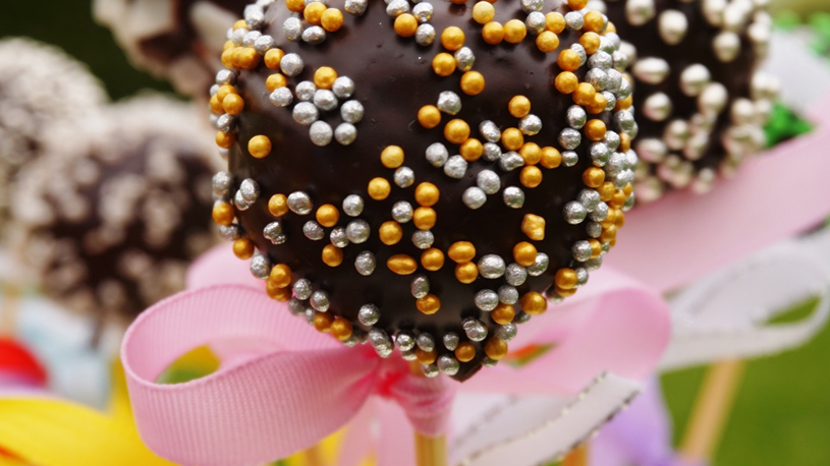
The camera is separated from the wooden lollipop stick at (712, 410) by twenty-two centimetres.
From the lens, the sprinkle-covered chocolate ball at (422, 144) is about thirteen centimetres away.
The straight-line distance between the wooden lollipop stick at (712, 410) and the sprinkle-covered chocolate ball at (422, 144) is eleven centimetres.
